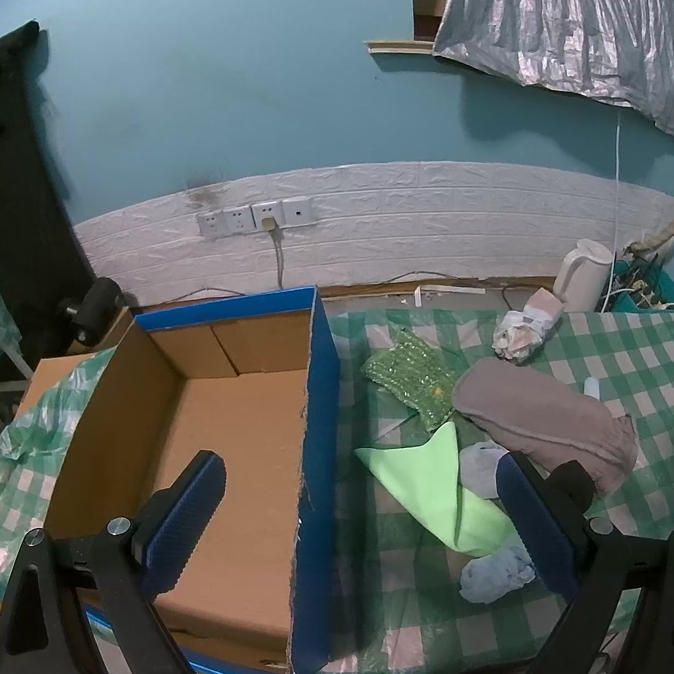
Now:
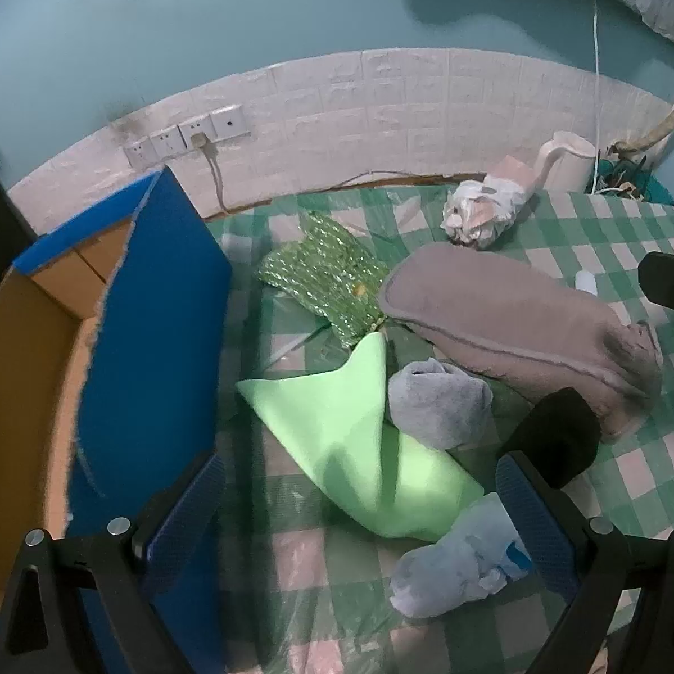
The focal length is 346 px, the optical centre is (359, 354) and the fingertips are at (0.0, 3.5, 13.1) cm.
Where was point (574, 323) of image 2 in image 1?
[580, 418]
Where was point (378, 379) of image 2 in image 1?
[454, 452]
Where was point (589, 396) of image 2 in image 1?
[587, 465]
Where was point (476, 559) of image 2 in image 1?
[516, 560]
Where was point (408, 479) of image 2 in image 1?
[473, 517]
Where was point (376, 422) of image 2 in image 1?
[454, 480]
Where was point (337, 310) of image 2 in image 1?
[425, 405]
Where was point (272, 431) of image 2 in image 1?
[383, 484]
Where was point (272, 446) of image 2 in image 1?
[381, 493]
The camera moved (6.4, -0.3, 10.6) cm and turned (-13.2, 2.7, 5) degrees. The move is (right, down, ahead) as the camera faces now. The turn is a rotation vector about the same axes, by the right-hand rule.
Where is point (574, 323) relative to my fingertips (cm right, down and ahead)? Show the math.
Match in image 1: (580, 418)
Lens distortion: too large to triangulate
Depth ≈ 19.0 cm
Right of the camera ≈ 13.8 cm
Down from the camera ≈ -2.0 cm
Offset = (right, down, depth) − fingertips = (13.8, -2.0, 19.0) − (0.0, 3.5, 13.1) = (13.8, -5.5, 5.9) cm
Between the fingers? no
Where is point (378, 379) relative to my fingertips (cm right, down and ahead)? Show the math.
Match in image 1: (454, 452)
Lens distortion: too large to triangulate
Depth ≈ 20.3 cm
Right of the camera = (x − centre x) × depth / focal length = (378 − 359) × 20.3 / 346 = 1.1 cm
Down from the camera = (y − centre y) × depth / focal length = (379 − 354) × 20.3 / 346 = 1.5 cm
Offset = (right, down, depth) − fingertips = (1.1, 1.5, 20.3) − (0.0, 3.5, 13.1) = (1.1, -2.0, 7.2) cm
Between the fingers? no
